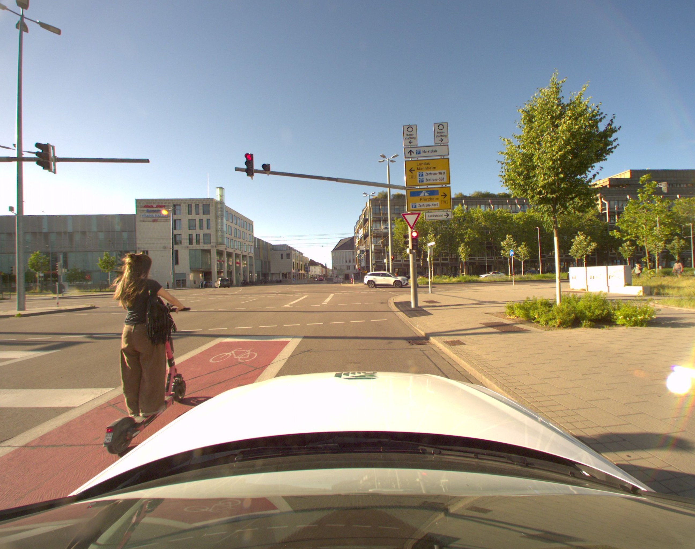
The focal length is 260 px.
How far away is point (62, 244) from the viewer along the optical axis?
5906 centimetres

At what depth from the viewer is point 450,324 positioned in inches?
285

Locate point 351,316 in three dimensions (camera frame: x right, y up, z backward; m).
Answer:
(-0.02, -1.54, -9.29)

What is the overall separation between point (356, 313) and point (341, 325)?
7.15 ft

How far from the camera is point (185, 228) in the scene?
61175 millimetres

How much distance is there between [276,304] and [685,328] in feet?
44.5

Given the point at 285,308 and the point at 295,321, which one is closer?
the point at 295,321

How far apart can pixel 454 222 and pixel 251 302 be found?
55.4m

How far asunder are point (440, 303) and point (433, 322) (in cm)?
449

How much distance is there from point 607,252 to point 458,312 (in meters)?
81.5

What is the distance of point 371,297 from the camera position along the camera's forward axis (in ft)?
54.9

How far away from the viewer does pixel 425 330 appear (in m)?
6.61

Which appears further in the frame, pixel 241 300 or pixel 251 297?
pixel 251 297

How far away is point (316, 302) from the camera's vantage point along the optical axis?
14201 mm

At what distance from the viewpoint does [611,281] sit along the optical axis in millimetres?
13860

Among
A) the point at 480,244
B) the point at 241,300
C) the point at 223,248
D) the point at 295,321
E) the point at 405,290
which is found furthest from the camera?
the point at 223,248

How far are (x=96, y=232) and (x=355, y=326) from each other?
79134mm

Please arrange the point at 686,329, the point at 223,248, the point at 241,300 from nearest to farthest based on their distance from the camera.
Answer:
1. the point at 686,329
2. the point at 241,300
3. the point at 223,248

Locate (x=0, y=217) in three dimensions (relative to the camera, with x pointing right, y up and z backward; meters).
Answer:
(-78.72, 12.17, -58.14)

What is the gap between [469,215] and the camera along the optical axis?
57.1m

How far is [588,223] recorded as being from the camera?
202 feet

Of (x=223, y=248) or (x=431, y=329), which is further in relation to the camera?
(x=223, y=248)

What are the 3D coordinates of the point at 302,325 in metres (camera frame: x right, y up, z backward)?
(-1.52, -1.56, -7.90)
